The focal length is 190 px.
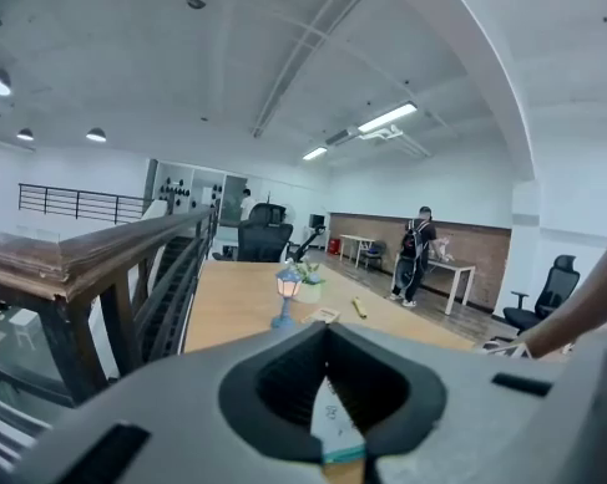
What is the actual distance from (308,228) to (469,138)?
481.9 centimetres

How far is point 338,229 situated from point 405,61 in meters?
4.63

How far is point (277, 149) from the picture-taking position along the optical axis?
5.36 metres

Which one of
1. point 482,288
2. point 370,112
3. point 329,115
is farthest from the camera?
point 329,115

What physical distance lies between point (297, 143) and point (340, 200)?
224.1 cm

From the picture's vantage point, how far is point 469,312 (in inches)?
86.70

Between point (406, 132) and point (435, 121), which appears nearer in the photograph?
point (435, 121)

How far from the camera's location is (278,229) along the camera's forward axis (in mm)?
1563

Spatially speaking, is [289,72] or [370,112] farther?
[370,112]

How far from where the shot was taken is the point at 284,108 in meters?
3.55

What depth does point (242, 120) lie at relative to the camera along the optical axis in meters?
4.39

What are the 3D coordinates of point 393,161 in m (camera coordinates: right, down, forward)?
(2.123, -1.947, 3.910)

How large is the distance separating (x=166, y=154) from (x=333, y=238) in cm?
544.3

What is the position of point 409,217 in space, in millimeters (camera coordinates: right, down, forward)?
(2252, -518, 3575)

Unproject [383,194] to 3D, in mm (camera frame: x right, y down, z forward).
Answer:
(1938, -1157, 4208)

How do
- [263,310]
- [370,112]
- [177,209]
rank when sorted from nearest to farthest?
1. [263,310]
2. [370,112]
3. [177,209]

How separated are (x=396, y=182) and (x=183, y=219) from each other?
4.25 m

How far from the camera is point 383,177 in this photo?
13.758ft

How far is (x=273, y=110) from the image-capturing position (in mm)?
3422

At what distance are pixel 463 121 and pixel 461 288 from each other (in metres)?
3.00

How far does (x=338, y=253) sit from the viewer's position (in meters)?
5.66

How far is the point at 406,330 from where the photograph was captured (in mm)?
558
